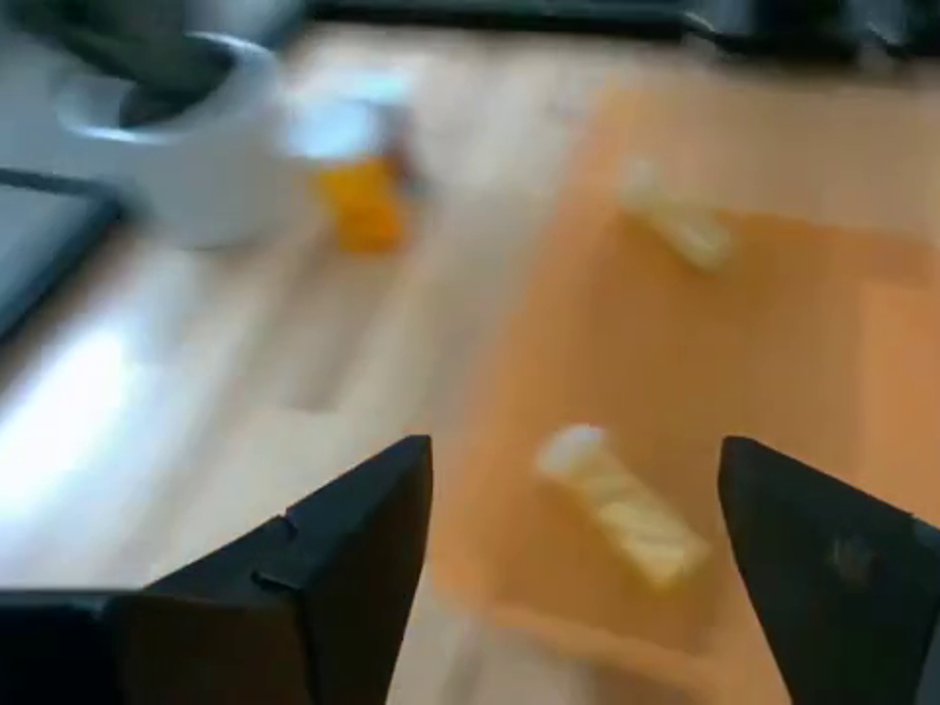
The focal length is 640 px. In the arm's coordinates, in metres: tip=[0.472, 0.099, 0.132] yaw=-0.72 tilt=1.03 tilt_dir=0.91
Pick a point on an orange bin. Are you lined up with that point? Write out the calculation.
Orange bin: at (876, 345)
Spot straight below the gripper: (604, 670)
Offset right in the picture: about 0.136 m
Offset up in the picture: about 0.134 m
Picture right, in the arm's axes = (cos(yaw), sin(yaw)) = (cos(-0.72), sin(-0.72)) = (0.752, -0.659)
Picture up, in the arm's axes = (-sin(yaw), cos(yaw)) = (0.659, 0.752)
Move = offset right * picture right + offset up * picture up = 0.136 * (0.752, -0.659) + 0.134 * (0.659, 0.752) = (0.191, 0.011) m
Goal = tip + move = (0.472, 0.099) + (0.191, 0.011) = (0.663, 0.110) m
Length of the move = sqrt(0.191^2 + 0.011^2) = 0.191 m
Lined up (within 0.02 m)? 0.191 >= 0.02, so no
